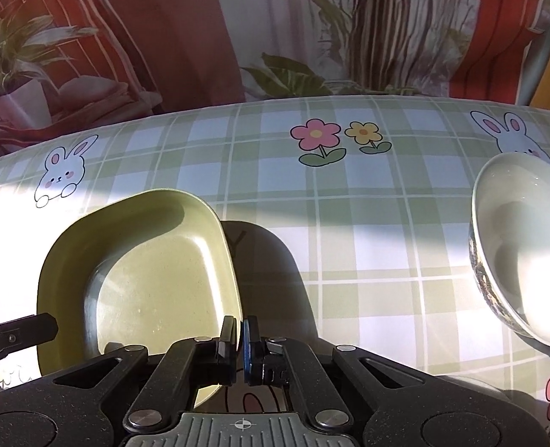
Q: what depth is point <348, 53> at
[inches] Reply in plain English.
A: The range from the camera to point <348, 53> is 13.9 inches.
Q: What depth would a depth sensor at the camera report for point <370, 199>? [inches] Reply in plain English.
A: Point <370, 199> sits 8.8 inches from the camera.
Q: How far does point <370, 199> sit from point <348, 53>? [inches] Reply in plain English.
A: A straight line from point <348, 53> to point <370, 199> would be 9.4 inches long.
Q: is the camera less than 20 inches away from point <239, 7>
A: Yep
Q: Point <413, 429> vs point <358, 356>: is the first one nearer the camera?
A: Yep
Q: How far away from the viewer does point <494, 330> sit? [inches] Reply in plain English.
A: Looking through the camera, point <494, 330> is about 6.6 inches away.
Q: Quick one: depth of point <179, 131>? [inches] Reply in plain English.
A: The distance between the lens and point <179, 131> is 11.4 inches.
